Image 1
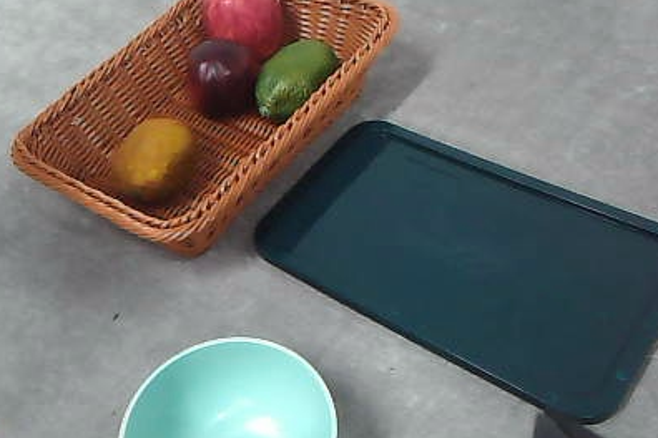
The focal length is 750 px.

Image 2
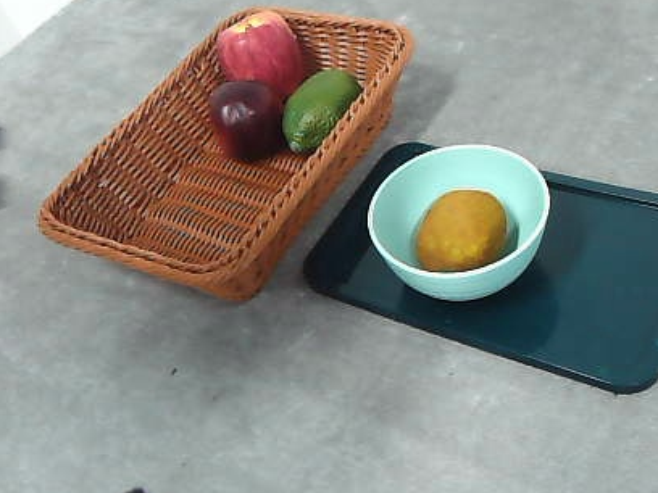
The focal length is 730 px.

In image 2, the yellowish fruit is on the right.
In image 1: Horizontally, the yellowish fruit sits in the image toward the left.
